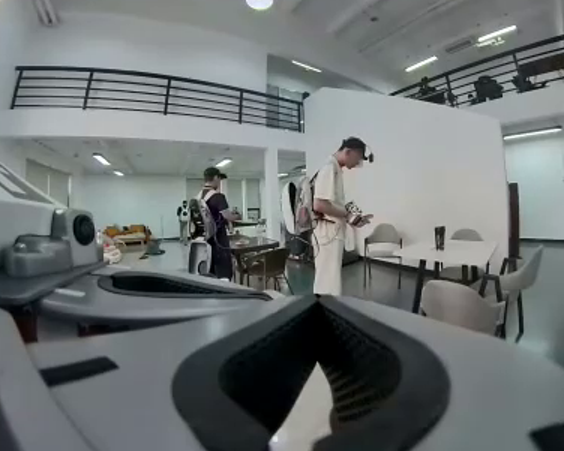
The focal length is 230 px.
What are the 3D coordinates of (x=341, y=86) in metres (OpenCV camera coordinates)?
(1.770, -4.386, 6.086)

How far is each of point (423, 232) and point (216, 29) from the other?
5.920 metres

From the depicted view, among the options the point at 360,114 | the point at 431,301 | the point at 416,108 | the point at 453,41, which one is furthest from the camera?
the point at 453,41

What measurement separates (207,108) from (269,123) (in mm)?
1474

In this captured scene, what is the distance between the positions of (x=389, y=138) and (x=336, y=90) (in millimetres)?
1758

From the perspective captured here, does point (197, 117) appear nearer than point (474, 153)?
No

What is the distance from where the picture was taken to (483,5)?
252.2cm

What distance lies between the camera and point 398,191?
3.023m

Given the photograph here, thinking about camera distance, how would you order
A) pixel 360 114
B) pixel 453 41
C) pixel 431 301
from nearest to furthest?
pixel 431 301 < pixel 360 114 < pixel 453 41

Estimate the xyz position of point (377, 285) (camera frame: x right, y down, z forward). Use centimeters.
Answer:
(128.3, 86.3, 294.1)

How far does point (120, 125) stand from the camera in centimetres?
356.4

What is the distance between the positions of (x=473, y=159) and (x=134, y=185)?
10.287 metres

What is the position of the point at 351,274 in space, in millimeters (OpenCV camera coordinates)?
(1069, 799, 3439)

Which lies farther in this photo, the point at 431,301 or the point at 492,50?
the point at 492,50

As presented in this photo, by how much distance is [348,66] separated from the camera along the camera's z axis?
5.549 metres

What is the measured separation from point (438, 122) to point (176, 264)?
6129 mm

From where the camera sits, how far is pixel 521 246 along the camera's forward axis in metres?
2.947

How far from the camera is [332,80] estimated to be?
19.443 ft

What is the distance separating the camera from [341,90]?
12.576 feet

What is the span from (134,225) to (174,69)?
6655 millimetres

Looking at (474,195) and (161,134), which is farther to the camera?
(161,134)

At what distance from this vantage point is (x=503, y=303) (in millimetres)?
806

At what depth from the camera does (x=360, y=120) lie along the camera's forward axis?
3516 millimetres
